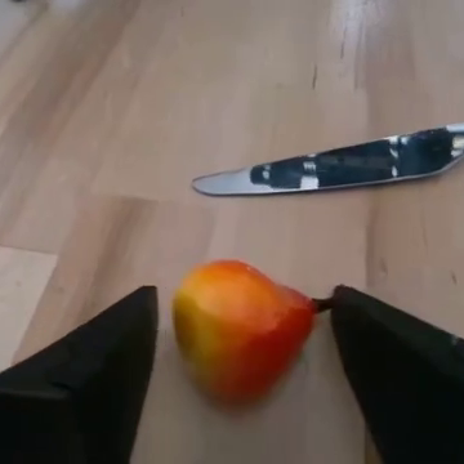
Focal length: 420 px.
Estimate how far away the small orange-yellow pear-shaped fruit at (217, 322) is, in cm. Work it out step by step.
Real size ≈ 3.0 cm
Opposite edges: (174, 299), (291, 364)
Size in the image = √((291 - 174)² + (364 - 299)²) = 134 px
Depth = focal length × real size / size in the image = 420 × 3.0 / 134 = 9.4 cm
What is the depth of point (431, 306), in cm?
11.4
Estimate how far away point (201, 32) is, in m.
0.196
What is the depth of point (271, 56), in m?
0.182
